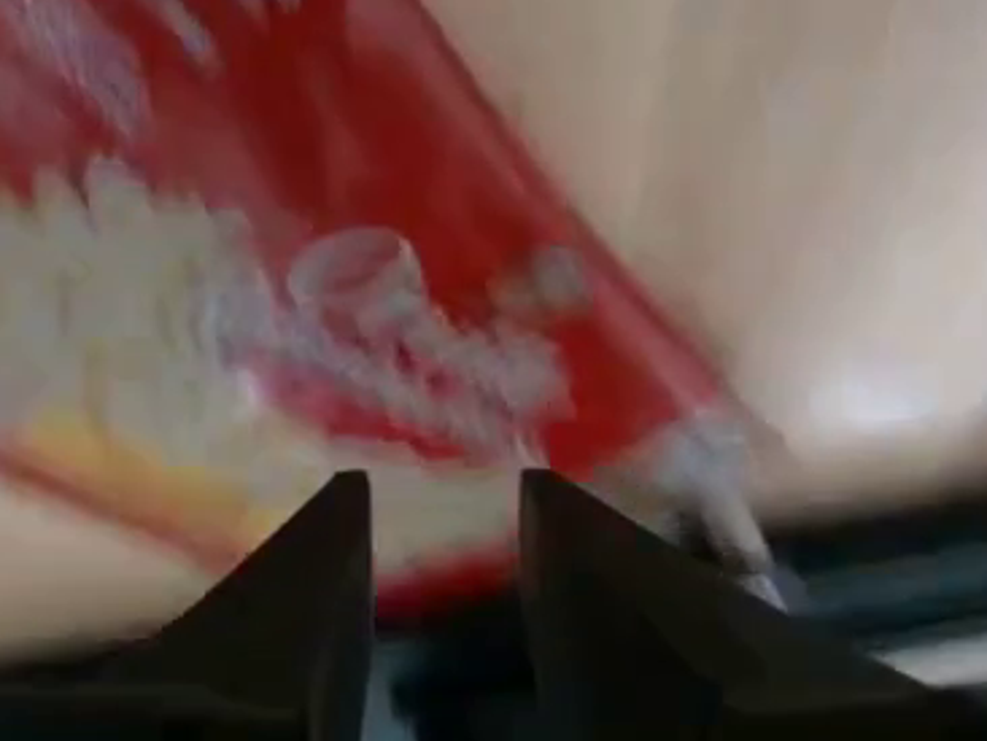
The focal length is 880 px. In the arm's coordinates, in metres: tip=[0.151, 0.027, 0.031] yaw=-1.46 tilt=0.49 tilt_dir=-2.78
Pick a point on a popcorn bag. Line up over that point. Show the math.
Popcorn bag: at (141, 227)
Spot straight below the gripper: (414, 297)
Gap right in the image ≈ -0.037 m
Gap up in the image ≈ 0.018 m
Image right, in the arm's axes = (cos(yaw), sin(yaw)) = (cos(-1.46), sin(-1.46)) = (0.111, -0.994)
Image up, in the arm's axes = (-sin(yaw), cos(yaw)) = (0.994, 0.111)
Move = gap right · image right + gap up · image up = -0.037 · (0.111, -0.994) + 0.018 · (0.994, 0.111) = (0.014, 0.039) m
Target = tip + move = (0.151, 0.027) + (0.014, 0.039) = (0.165, 0.066) m
Length of the move = √(0.014² + 0.039²) = 0.041 m
Lined up to begin with (within 0.02 m)? 0.041 ≥ 0.02, so no
